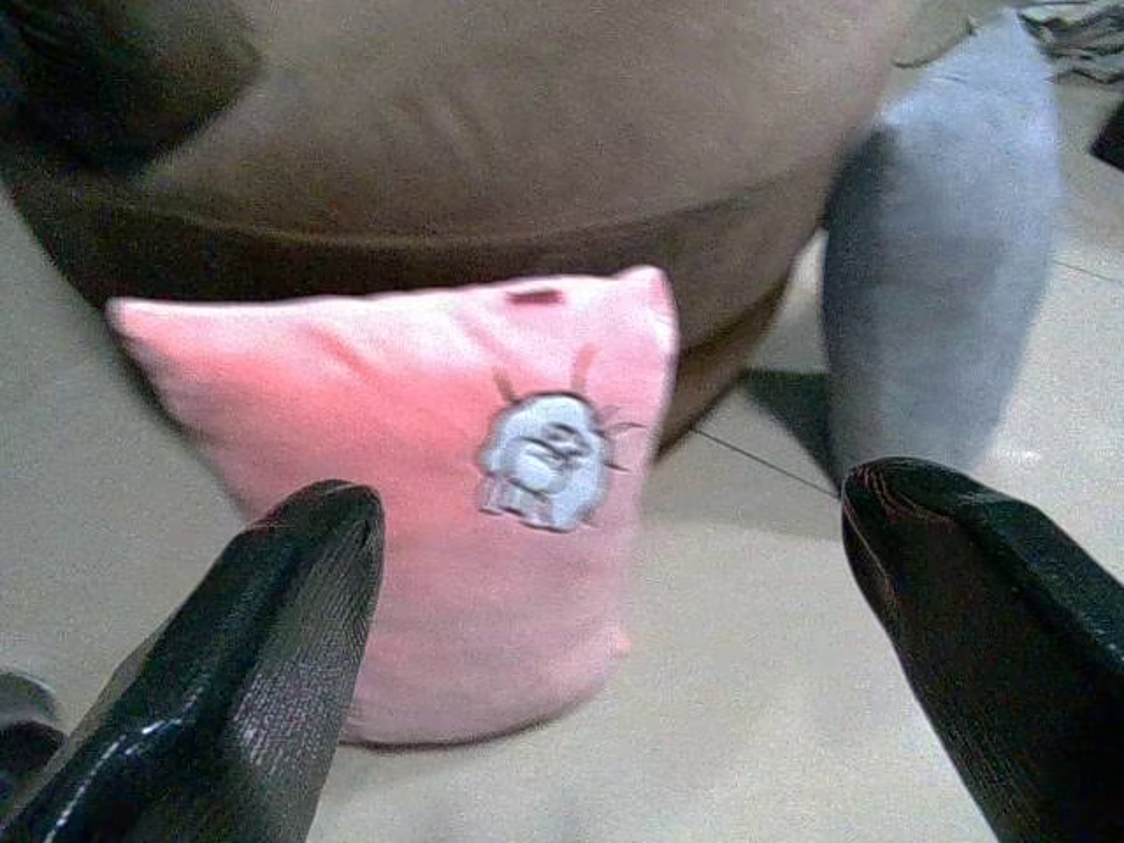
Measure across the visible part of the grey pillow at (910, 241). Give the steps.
Physical size ≈ 16.7 cm
Edges: (829, 236), (1048, 251)
Size in pixels = √((1048 - 829)² + (251 - 236)²) = 220 px
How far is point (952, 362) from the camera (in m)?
0.57
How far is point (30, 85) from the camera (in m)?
0.41
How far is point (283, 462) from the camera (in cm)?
34.9
